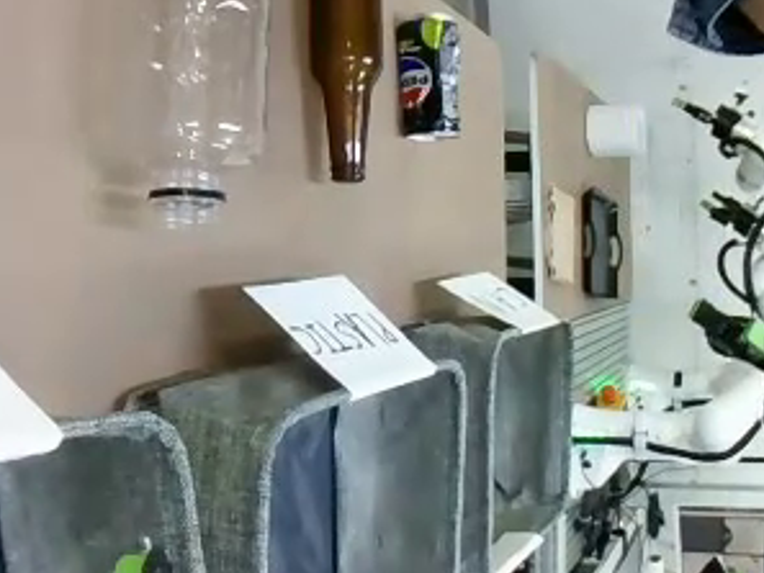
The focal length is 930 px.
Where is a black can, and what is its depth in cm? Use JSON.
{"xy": [428, 42], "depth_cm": 80.1}
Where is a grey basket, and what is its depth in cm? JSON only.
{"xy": [81, 504], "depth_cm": 42.5}
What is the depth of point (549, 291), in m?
2.017
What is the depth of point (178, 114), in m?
0.461
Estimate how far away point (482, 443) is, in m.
0.768
